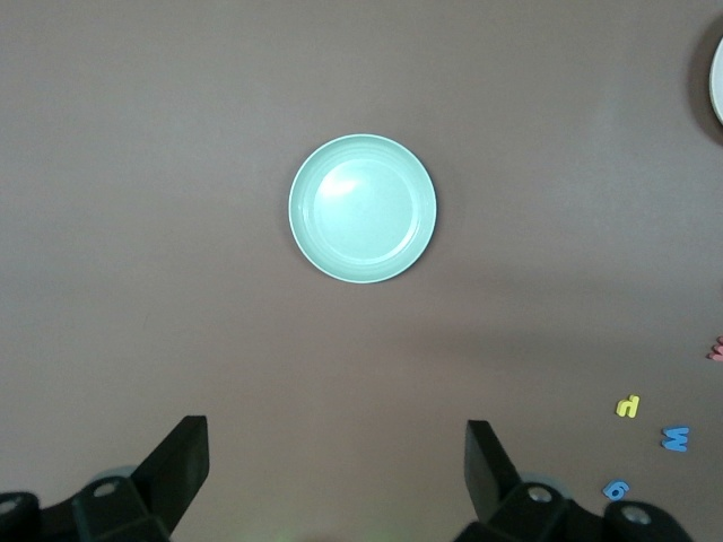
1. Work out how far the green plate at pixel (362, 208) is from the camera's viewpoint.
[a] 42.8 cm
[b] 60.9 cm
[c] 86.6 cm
[b] 60.9 cm
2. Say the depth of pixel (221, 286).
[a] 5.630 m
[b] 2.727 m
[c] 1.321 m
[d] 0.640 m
[d] 0.640 m
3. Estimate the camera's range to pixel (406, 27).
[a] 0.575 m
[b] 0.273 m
[a] 0.575 m
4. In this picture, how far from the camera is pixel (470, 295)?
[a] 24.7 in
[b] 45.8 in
[a] 24.7 in
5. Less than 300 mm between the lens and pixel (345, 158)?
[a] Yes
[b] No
[b] No
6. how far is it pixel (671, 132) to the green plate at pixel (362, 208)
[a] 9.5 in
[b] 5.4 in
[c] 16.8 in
[c] 16.8 in
